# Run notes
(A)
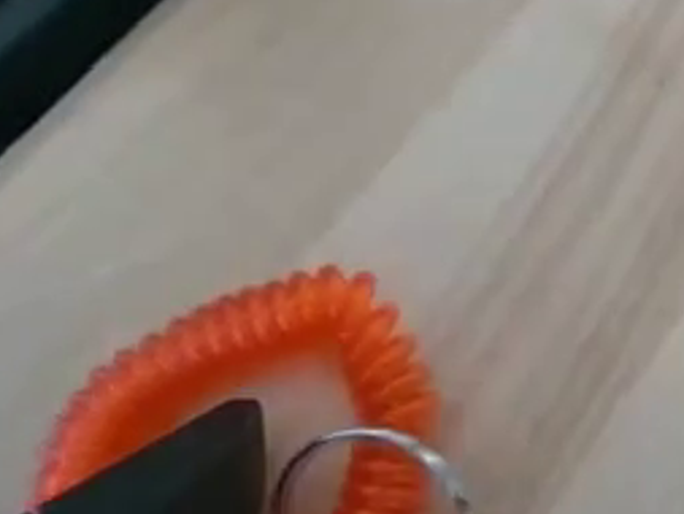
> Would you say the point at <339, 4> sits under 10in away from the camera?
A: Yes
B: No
A
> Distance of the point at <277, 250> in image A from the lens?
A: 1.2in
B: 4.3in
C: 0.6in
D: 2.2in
B
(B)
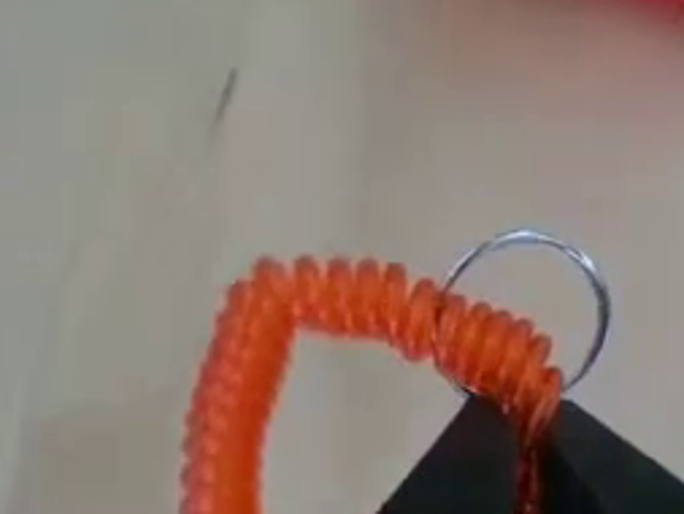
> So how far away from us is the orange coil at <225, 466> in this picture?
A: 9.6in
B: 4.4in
B
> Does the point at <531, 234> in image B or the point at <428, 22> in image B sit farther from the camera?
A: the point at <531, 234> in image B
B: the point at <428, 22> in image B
B
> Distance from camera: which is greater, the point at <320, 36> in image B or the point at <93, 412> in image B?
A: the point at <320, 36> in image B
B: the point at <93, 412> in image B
A
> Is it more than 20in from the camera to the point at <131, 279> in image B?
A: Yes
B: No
B
